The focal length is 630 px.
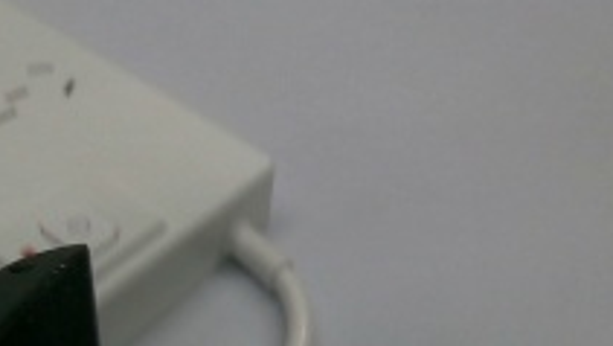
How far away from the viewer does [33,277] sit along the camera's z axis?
8.3 centimetres

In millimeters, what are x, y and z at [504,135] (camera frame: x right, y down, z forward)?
(85, -16, 272)

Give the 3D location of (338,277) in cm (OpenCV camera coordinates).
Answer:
(1.0, 3.3, 19.5)

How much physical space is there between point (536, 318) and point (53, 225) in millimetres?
144

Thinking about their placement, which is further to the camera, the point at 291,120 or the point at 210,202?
the point at 291,120

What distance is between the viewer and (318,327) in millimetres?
179

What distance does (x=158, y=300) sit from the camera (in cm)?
16.7

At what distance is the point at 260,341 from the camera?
0.564ft

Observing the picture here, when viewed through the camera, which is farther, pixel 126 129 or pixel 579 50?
pixel 579 50

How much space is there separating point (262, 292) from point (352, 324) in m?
0.028

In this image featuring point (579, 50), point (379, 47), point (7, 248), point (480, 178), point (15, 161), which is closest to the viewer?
point (7, 248)

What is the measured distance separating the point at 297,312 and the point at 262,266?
18 millimetres

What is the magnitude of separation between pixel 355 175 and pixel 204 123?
0.062m

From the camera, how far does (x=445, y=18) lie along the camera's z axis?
34.9cm

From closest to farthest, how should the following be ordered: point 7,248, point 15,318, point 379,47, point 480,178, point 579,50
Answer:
point 15,318
point 7,248
point 480,178
point 379,47
point 579,50

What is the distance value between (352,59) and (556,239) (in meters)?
0.126

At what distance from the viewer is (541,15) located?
0.372 meters

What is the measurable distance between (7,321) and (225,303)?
11.0 centimetres

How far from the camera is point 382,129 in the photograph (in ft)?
0.853

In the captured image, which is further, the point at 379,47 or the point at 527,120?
the point at 379,47

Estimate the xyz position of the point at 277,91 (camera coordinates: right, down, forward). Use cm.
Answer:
(-1.2, -3.3, 26.8)

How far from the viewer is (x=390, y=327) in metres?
0.183

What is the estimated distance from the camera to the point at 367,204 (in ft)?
0.733
